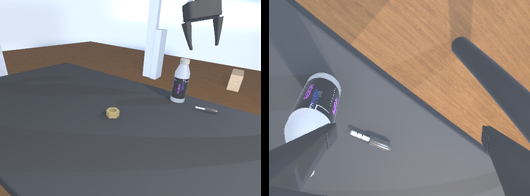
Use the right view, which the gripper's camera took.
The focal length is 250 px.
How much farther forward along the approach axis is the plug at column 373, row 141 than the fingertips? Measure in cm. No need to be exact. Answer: 18 centimeters
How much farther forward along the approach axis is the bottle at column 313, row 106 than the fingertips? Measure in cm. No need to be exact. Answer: 8 centimeters
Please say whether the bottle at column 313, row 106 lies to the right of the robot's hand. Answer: No
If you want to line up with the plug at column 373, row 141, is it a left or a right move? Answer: Left
